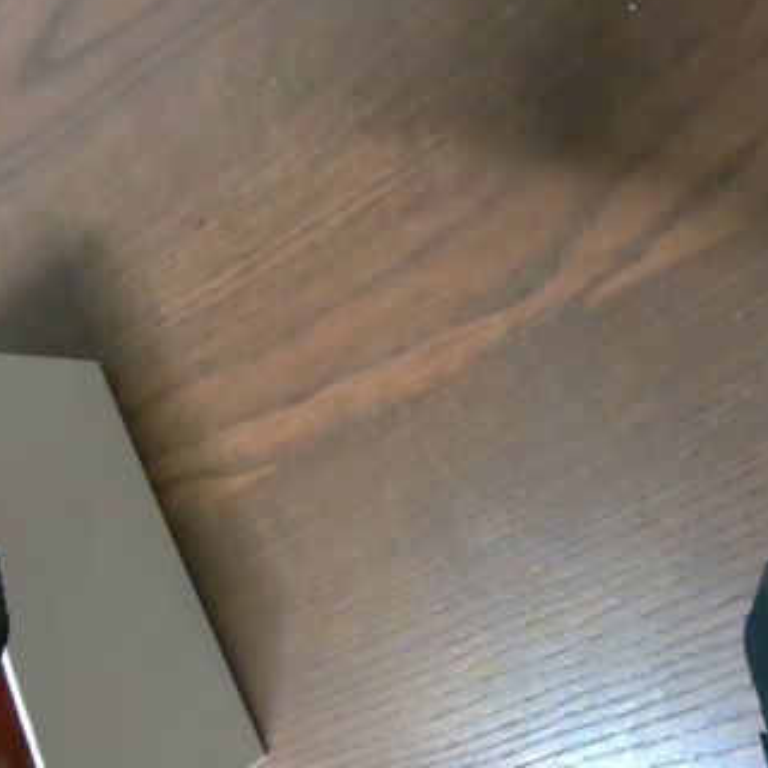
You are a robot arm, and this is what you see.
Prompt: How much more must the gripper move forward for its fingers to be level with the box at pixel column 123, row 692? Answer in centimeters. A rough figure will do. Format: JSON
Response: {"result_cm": 12}

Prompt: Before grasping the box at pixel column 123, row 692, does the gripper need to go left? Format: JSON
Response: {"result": true}

